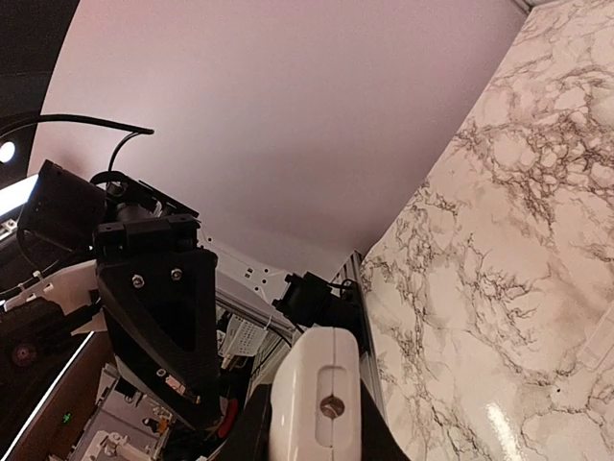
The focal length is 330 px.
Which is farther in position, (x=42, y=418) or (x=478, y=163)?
(x=42, y=418)

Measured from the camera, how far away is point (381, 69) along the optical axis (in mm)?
615

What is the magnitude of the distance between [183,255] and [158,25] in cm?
67.4

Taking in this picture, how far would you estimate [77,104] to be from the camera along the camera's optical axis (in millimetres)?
666

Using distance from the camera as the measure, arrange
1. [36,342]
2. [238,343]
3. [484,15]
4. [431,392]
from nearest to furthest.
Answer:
[36,342]
[431,392]
[484,15]
[238,343]

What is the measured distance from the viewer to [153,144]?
70.2 cm

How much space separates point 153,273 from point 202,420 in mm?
77

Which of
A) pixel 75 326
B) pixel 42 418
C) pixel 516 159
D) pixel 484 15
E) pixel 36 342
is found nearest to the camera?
pixel 36 342

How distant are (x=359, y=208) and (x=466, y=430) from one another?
54.2 centimetres

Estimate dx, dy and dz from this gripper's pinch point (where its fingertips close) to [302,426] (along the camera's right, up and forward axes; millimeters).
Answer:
(-2, 11, -36)

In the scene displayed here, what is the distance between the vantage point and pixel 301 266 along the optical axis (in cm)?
80.3

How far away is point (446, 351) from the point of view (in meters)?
0.338

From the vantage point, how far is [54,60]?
1983 millimetres

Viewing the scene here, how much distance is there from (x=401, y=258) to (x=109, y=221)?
1.527 ft

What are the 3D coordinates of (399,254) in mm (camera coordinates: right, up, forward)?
(179, -46, 574)

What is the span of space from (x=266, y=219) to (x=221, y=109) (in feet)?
0.882

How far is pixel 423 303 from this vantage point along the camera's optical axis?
43.1 cm

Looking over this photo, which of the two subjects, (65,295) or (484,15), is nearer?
(65,295)

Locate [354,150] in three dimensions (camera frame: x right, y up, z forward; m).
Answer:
(0.117, 0.165, 0.683)

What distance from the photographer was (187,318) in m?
0.175

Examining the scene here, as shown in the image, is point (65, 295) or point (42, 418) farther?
point (42, 418)

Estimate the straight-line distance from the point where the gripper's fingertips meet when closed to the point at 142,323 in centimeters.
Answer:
8.3

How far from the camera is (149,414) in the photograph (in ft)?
9.178

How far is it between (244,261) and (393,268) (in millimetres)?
259

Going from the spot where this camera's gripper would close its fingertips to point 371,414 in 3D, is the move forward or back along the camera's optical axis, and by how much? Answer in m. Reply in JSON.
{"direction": "back", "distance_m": 0.023}

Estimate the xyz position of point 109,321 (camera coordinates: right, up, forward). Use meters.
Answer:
(-0.107, -0.053, 0.161)

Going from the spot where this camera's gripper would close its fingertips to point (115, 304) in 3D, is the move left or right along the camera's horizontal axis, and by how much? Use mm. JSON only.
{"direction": "left", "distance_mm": 89}
